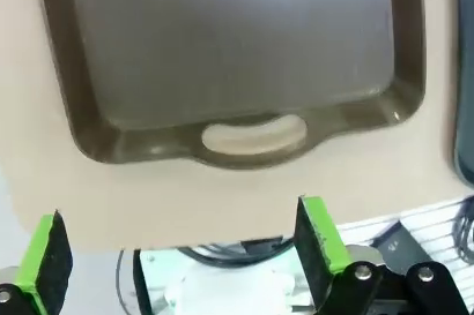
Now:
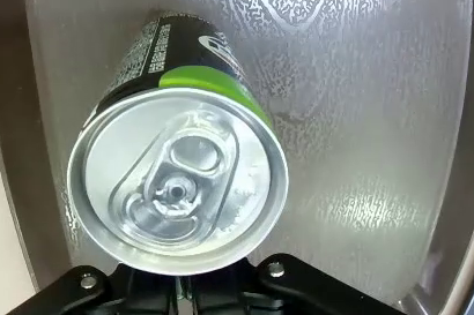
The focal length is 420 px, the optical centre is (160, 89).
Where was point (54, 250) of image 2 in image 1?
[70, 33]
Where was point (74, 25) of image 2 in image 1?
out of view
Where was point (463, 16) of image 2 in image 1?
out of view
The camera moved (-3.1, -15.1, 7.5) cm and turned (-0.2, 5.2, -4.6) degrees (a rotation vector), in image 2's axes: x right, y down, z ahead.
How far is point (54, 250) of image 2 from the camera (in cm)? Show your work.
In image 1: (70, 33)
Lens distortion: too large to triangulate
Depth ≈ 24.0 cm
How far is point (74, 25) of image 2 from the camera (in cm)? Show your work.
In image 1: out of view, so can't triangulate
Depth ≈ 20.4 cm
